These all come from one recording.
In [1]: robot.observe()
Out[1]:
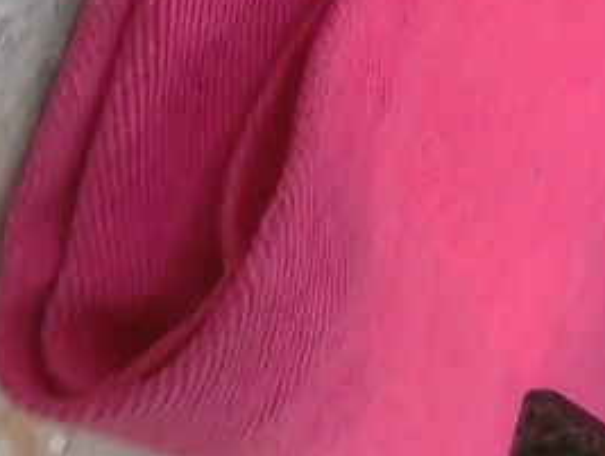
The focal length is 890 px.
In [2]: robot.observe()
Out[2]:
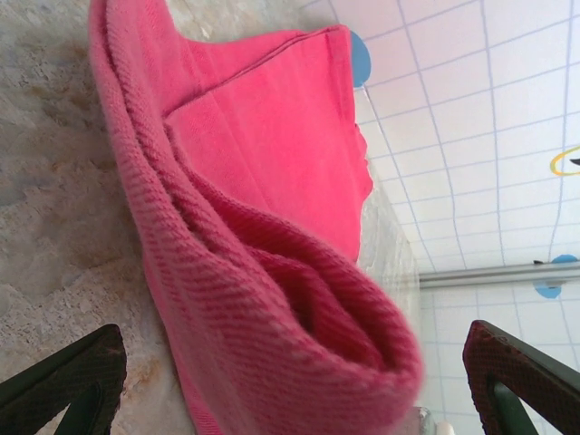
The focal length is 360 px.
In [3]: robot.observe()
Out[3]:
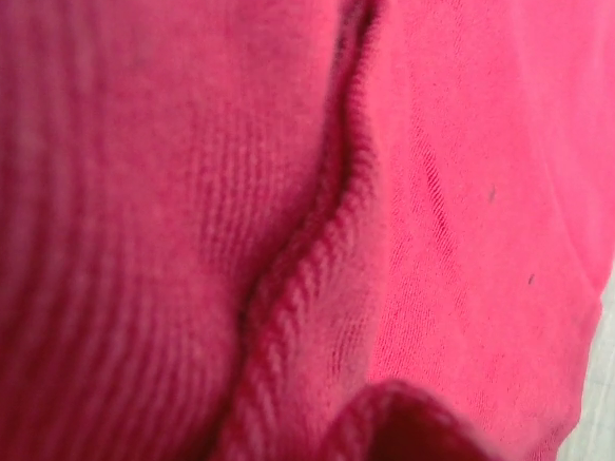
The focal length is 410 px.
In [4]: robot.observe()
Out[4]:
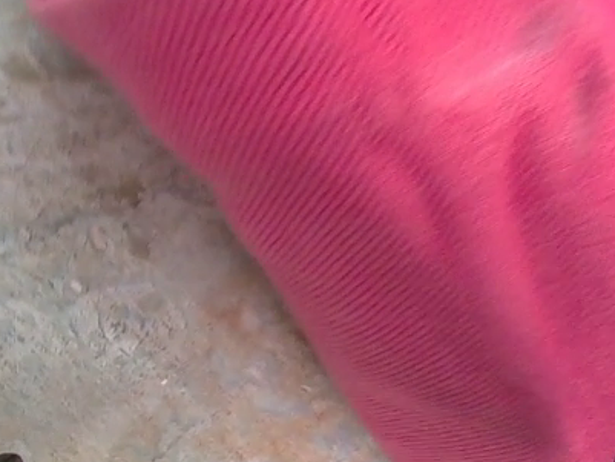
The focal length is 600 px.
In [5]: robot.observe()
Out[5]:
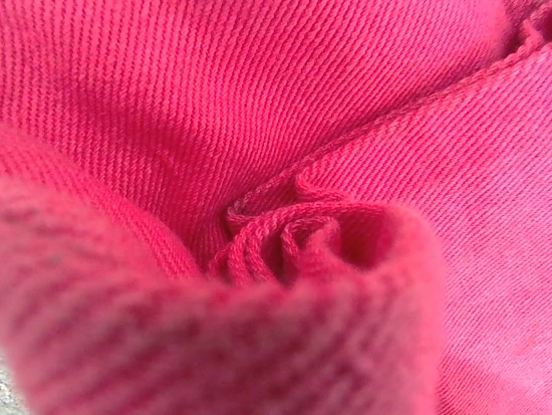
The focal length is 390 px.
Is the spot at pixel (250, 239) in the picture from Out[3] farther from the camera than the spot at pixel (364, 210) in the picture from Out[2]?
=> No
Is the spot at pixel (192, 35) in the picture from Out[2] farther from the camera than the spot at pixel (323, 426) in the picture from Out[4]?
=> Yes
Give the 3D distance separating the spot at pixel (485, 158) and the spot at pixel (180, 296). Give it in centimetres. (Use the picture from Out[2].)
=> 59.2 centimetres
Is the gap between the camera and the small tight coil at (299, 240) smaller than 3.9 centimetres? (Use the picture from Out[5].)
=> No
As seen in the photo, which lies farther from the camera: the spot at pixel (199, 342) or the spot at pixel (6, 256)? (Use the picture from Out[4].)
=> The spot at pixel (199, 342)
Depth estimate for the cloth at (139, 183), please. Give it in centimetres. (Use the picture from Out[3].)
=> 6.0 centimetres
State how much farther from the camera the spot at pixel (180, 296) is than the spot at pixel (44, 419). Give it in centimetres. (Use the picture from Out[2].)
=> 4.7 centimetres
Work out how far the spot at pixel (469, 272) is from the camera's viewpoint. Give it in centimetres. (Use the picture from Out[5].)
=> 11.3 centimetres
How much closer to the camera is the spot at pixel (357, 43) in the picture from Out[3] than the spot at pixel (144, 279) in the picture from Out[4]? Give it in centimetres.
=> 4.3 centimetres
